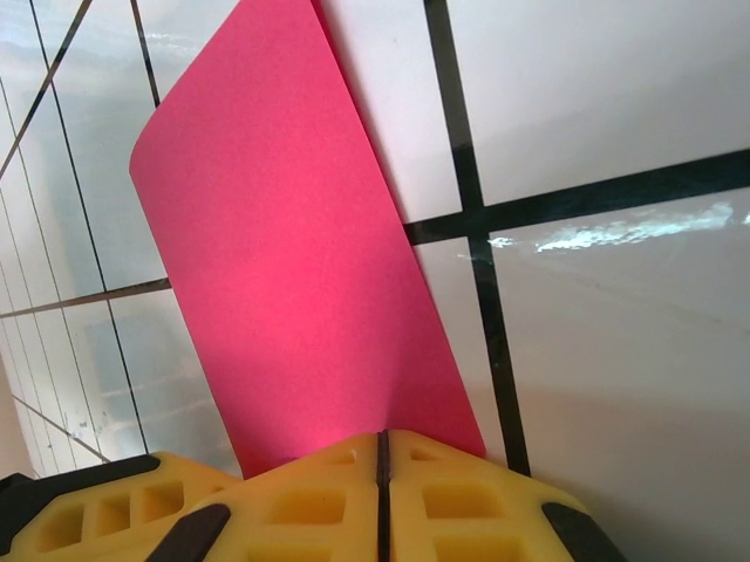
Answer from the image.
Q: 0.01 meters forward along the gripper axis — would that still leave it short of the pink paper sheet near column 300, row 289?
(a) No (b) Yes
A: b
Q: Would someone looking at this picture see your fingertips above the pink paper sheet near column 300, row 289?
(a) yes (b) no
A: b
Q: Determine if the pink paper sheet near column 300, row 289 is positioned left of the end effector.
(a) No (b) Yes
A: b
